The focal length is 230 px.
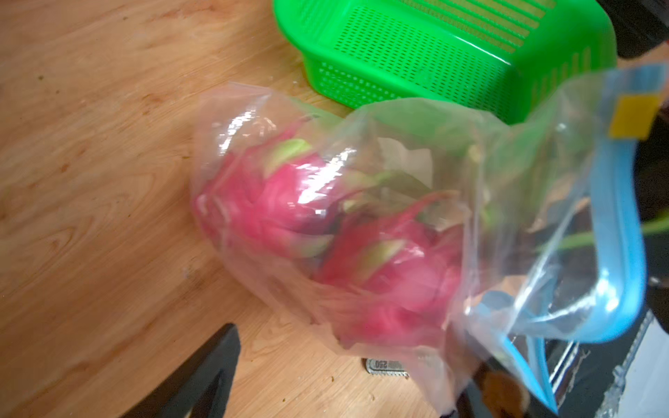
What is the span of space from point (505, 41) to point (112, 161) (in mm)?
555

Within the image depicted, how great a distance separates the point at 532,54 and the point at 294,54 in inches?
14.16

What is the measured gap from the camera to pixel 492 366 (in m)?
0.070

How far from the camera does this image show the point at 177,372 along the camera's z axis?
0.068 meters

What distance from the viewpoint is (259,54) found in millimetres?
329

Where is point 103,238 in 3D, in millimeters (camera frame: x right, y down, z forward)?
(-241, 35, 240)

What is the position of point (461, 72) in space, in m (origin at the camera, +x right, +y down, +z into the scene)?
(0.190, -0.188, 0.362)

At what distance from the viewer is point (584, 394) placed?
0.258 m

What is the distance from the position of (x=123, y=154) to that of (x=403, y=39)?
0.405 metres

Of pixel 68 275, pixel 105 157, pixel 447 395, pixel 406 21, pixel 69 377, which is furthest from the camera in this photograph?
pixel 406 21

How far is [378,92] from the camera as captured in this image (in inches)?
10.17

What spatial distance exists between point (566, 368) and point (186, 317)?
41.4cm

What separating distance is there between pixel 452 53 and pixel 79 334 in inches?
22.05

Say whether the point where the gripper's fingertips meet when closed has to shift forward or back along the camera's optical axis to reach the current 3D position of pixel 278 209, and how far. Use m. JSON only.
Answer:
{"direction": "forward", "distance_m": 0.061}

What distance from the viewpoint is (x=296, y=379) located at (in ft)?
0.748

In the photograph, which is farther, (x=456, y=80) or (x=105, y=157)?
(x=456, y=80)

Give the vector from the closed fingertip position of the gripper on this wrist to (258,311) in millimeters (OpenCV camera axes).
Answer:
(-83, 54, 145)

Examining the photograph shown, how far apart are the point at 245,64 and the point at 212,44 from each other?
0.178ft

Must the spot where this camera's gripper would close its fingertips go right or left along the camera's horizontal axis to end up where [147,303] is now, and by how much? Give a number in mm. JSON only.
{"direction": "left", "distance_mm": 188}

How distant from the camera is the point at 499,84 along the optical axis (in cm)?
36.6

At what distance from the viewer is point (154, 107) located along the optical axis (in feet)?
0.940

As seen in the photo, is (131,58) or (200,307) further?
(131,58)

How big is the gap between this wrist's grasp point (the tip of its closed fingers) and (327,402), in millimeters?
185

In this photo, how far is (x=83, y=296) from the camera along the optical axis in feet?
0.735

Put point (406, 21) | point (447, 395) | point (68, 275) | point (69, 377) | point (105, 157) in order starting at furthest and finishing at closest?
point (406, 21)
point (105, 157)
point (68, 275)
point (69, 377)
point (447, 395)

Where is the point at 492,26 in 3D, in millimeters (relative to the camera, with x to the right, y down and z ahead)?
(234, -250, 354)

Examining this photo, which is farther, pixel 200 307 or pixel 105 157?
pixel 105 157
